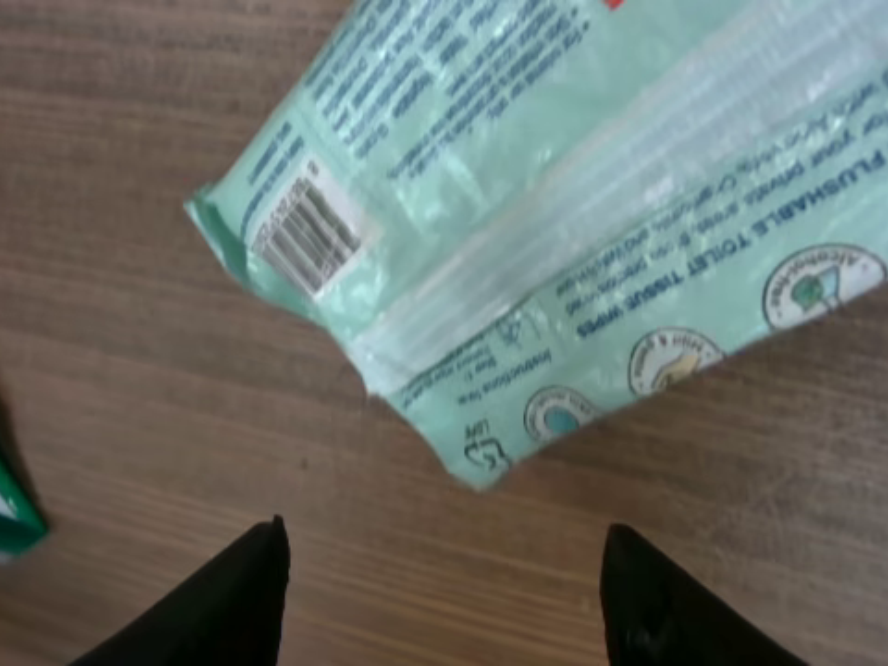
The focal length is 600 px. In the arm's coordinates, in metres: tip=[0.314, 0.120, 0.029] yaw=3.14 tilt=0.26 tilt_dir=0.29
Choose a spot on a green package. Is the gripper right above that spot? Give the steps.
Green package: at (557, 191)
Spot straight below the gripper: (491, 405)
Gap right in the picture: about 0.012 m
Gap up in the picture: about 0.056 m
Picture right, in the arm's axes = (cos(yaw), sin(yaw)) = (cos(3.14), sin(3.14)) = (-1.000, 0.002)
Picture up, in the arm's axes = (-sin(yaw), cos(yaw)) = (-0.002, -1.000)
Move = gap right * picture right + gap up * picture up = 0.012 * (-1.000, 0.002) + 0.056 * (-0.002, -1.000) = (-0.012, -0.056) m
Goal = tip + move = (0.314, 0.120) + (-0.012, -0.056) = (0.302, 0.064) m
Distance to move = sqrt((-0.012)^2 + (-0.056)^2) = 0.057 m
Lined up (within 0.02 m)? 0.057 >= 0.02, so no
